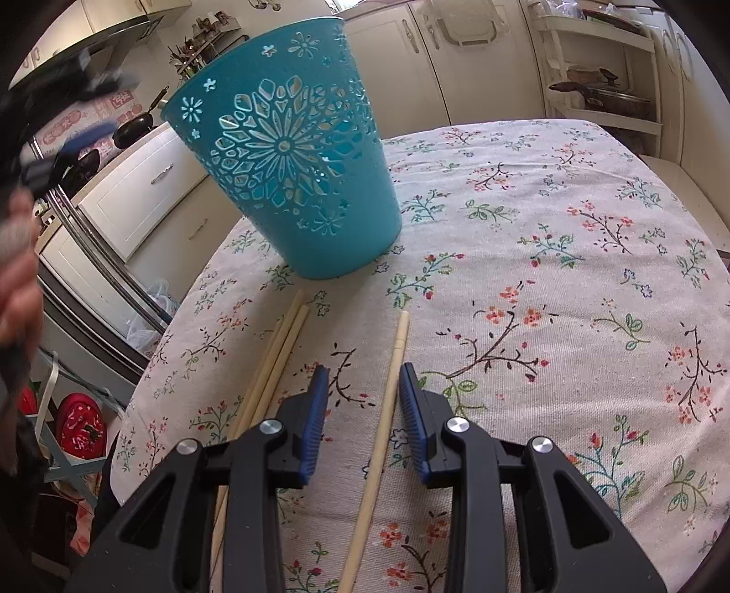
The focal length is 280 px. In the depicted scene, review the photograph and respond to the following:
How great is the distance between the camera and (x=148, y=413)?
174 millimetres

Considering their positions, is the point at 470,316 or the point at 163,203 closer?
the point at 470,316

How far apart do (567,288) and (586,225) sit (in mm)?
64

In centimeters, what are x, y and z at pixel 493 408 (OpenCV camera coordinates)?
(5.4, 4.3, 10.3)

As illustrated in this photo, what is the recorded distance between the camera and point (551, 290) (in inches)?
4.92

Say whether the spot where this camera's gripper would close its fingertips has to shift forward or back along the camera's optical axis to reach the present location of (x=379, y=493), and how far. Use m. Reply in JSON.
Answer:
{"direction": "back", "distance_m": 0.032}

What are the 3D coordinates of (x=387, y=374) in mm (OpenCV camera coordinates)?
(11, 34, 134)

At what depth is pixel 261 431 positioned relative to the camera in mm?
74

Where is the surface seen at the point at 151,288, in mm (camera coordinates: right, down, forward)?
(-823, -68, 852)

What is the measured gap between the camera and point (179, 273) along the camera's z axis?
1.066 meters

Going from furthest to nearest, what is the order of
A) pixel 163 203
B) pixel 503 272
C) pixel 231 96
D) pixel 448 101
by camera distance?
pixel 163 203, pixel 448 101, pixel 503 272, pixel 231 96

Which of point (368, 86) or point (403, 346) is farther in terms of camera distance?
point (368, 86)

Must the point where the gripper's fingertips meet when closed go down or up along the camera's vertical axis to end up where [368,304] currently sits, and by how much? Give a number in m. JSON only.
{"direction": "up", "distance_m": 0.037}

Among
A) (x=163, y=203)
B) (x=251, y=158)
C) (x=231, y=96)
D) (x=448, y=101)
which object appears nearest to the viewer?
(x=231, y=96)

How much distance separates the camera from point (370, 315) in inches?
6.40

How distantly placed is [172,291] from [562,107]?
1.589m

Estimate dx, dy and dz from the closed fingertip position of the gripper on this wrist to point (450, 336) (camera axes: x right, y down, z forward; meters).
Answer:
(0.041, -0.021, 0.005)

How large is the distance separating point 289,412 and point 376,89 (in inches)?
43.32

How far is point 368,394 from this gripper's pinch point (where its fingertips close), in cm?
0.6

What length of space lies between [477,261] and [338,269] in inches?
3.61

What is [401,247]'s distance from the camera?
19.1cm

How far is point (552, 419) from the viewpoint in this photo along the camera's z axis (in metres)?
0.088

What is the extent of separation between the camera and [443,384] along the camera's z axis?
0.119 meters

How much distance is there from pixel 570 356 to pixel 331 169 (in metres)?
0.151

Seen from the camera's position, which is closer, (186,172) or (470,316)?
(470,316)

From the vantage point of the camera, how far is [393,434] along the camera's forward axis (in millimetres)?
112
